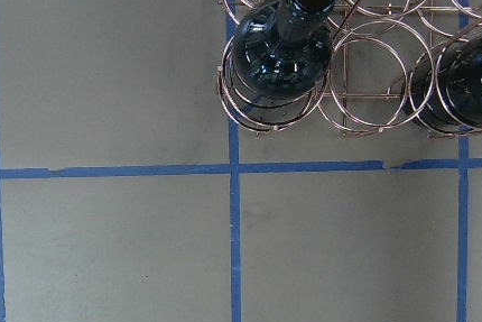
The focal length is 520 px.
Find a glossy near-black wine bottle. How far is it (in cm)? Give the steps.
Pixel: (283, 38)
Opposite edges: (262, 2), (323, 75)
Size in pixels = sqrt((323 - 262)**2 + (75 - 2)**2) = 95 px
True size ~ 6.5 cm
Depth = focal length * true size / size in pixels = 520 * 6.5 / 95 = 35.6 cm
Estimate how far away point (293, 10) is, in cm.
27.9
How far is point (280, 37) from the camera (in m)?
0.332
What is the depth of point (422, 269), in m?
0.542
